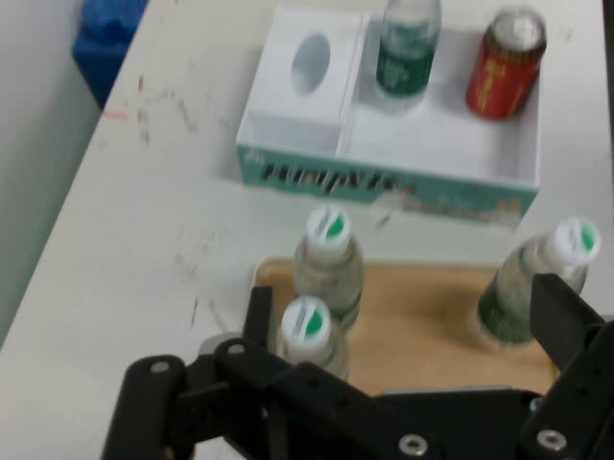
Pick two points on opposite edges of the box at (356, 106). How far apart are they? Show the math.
Real span: about 29.7 cm
Edges: (251, 91), (538, 134)
Apparent span = sqrt((538 - 251)^2 + (134 - 91)^2) = 290 px
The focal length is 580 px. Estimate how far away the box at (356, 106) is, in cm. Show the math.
Distance from the camera = focal length * real span / apparent span = 580 * 29.7 / 290 = 59.4 cm
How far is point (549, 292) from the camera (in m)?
0.170
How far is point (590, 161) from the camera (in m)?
0.651
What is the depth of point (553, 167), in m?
0.649
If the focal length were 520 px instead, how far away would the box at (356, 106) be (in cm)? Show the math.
Distance from the camera = focal length * real span / apparent span = 520 * 29.7 / 290 = 53.3 cm
